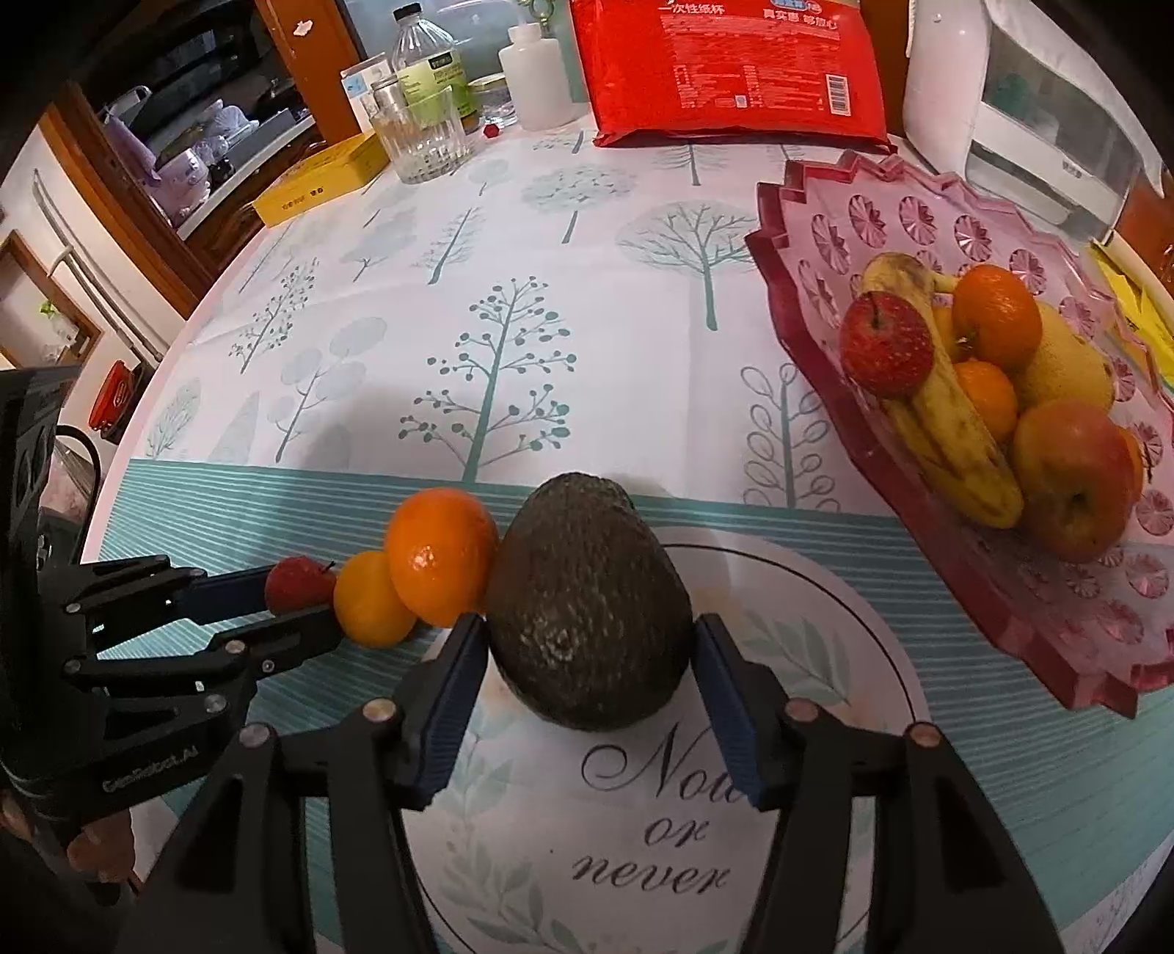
Question: With y measured downward from the top of the image, whose center has the lower y number, the dark avocado or the red fruit at column 886, row 346?
Answer: The red fruit

Question: If a tool sweeps the red fruit at column 886, row 346 leftward in the camera image, does the red fruit at column 886, row 346 get closer to the dark avocado?
Answer: Yes

Question: Which is horizontally closer to the left edge of the image, the dark avocado or the red fruit at column 886, row 346?
Answer: The dark avocado

